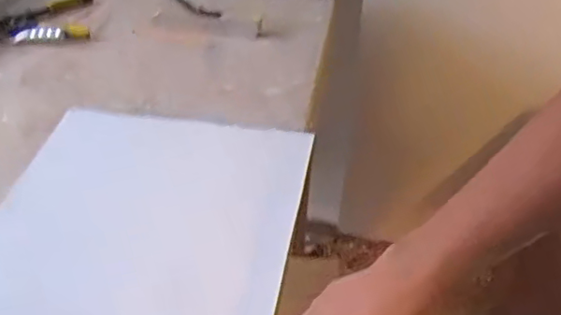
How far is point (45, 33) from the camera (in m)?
1.040
